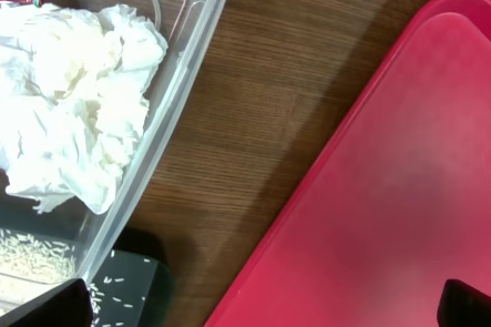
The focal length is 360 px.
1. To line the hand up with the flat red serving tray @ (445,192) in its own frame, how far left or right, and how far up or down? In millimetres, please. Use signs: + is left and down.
[-160, +87]
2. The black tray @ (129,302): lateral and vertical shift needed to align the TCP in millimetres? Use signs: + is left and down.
[+107, +141]
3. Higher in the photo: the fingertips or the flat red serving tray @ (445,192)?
the flat red serving tray @ (445,192)
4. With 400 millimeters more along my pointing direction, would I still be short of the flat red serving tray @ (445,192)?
no
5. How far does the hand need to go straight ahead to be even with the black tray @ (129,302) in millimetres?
133
